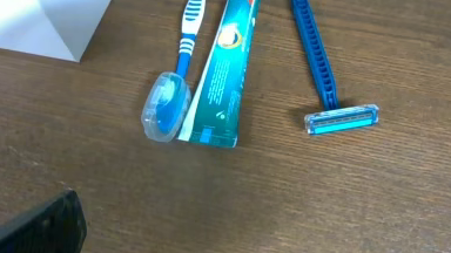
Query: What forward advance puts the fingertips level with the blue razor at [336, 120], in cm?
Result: 11.7
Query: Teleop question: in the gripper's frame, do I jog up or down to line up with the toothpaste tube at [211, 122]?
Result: down
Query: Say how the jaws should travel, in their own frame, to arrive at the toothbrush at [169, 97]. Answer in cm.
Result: 5.5 left, 3.1 down and 11.8 forward
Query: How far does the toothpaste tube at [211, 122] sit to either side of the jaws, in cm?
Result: 3.2 left
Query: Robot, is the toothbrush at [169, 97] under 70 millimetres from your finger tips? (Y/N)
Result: N
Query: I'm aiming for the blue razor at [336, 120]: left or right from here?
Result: right
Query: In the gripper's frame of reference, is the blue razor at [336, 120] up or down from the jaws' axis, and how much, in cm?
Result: 4.4 down
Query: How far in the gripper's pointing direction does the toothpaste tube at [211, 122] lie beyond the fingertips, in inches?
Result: 4.6
